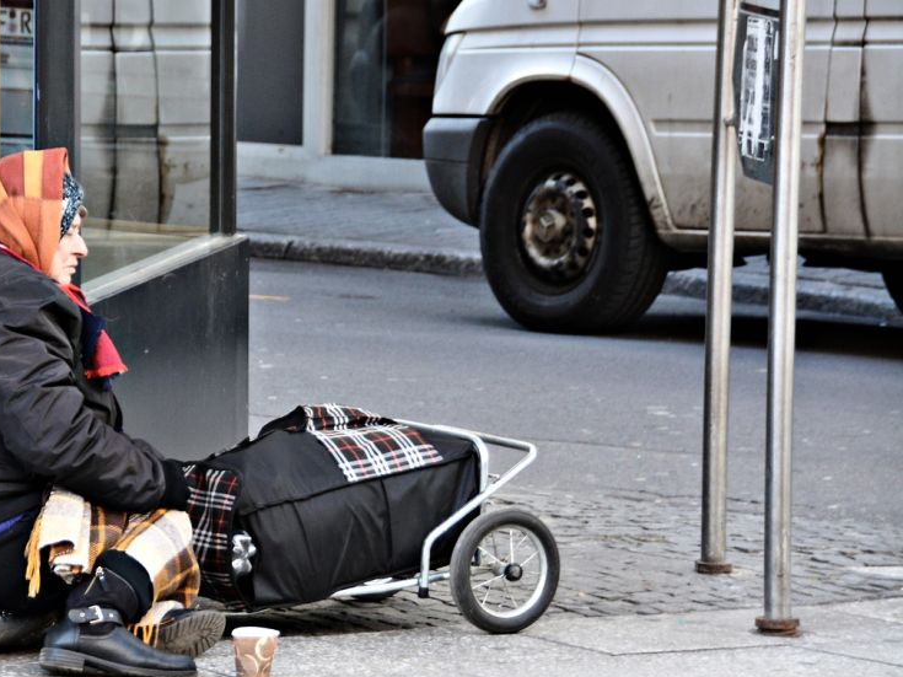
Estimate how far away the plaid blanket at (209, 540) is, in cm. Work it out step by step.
Opposite edges: (210, 459), (222, 602)
Actual span ≈ 32.5 cm
Span in the image = √((222 − 210)² + (602 − 459)²) = 144 px
Focal length ≈ 4860 px
Distance from the camera = focal length × actual span / span in the image = 4860 × 32.5 / 144 = 1096.9 cm
